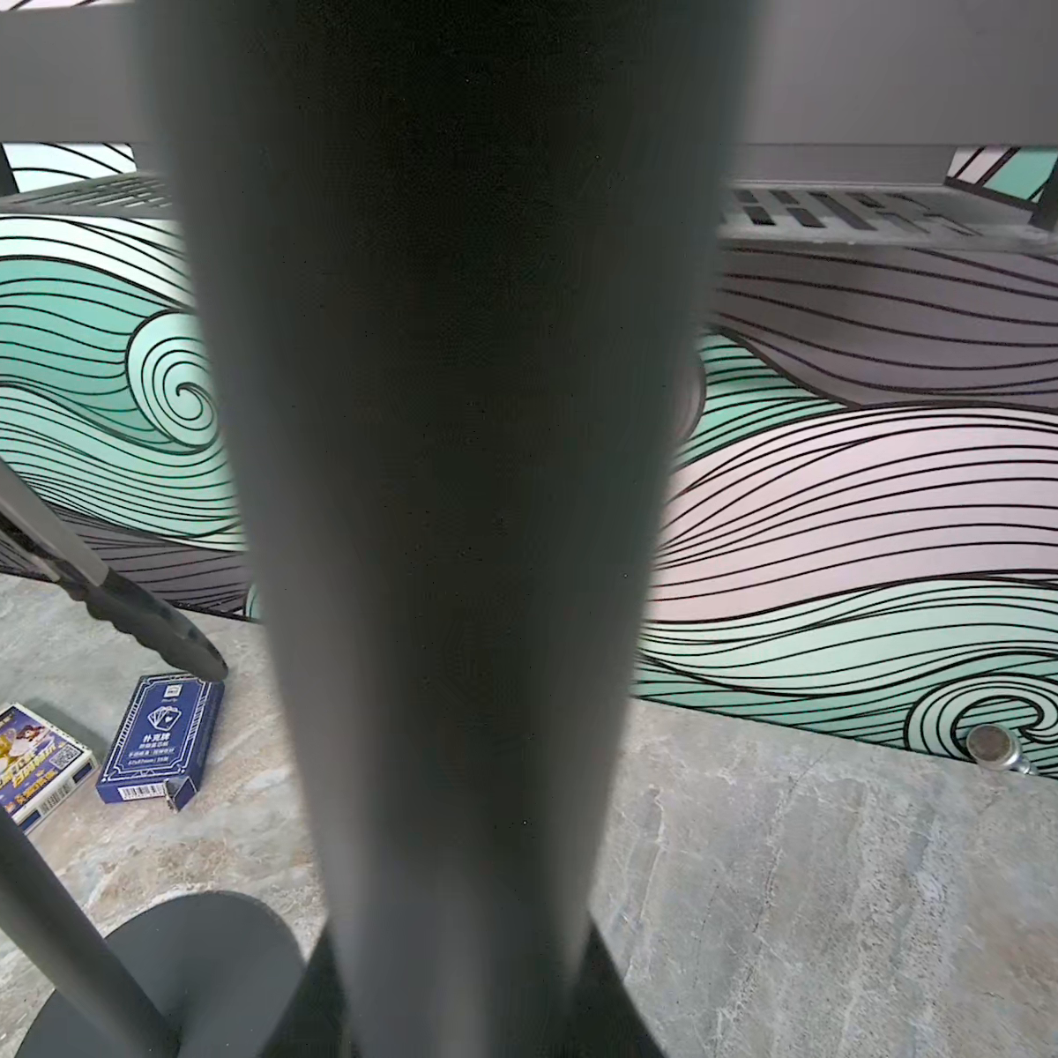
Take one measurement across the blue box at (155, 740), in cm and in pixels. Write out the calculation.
Real span ≈ 6.5 cm
Opposite edges: (118, 731), (206, 753)
Span in the image = √((206 - 118)² + (753 - 731)²) = 91 px
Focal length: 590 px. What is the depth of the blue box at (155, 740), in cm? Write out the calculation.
Distance from the camera = focal length × real span / span in the image = 590 × 6.5 / 91 = 42.1 cm
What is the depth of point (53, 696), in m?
0.462
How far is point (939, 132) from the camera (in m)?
0.154
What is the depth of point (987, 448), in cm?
33.1
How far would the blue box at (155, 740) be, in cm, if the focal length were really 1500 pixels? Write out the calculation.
Distance from the camera = focal length × real span / span in the image = 1500 × 6.5 / 91 = 107.1 cm
